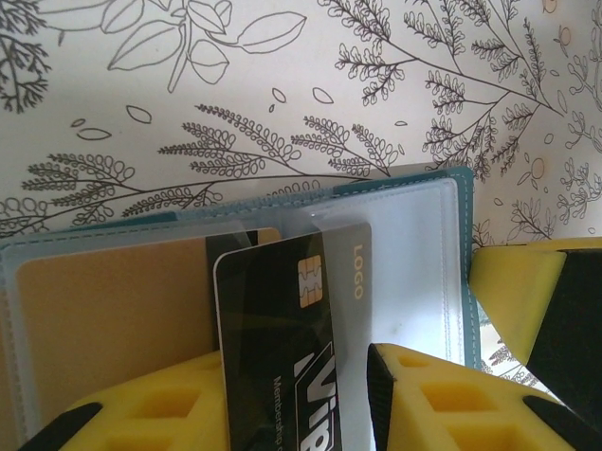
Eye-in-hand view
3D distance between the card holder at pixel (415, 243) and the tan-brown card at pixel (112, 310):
3.5 in
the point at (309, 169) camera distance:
4.1 in
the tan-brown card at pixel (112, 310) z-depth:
2.9 in
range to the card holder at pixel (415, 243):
4.7 in
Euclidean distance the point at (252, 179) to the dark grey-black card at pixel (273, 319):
1.5 in
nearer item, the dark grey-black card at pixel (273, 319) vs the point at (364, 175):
the dark grey-black card at pixel (273, 319)
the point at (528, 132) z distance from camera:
5.8 in
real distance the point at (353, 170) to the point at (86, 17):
2.9 in
